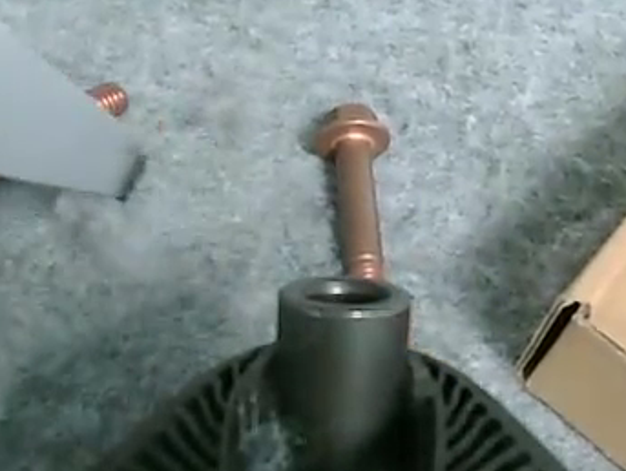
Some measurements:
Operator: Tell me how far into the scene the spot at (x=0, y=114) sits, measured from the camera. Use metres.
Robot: roughly 0.13 m
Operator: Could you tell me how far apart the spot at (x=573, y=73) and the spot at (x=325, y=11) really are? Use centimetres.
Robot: roughly 8 cm
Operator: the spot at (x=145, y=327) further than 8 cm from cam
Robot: yep
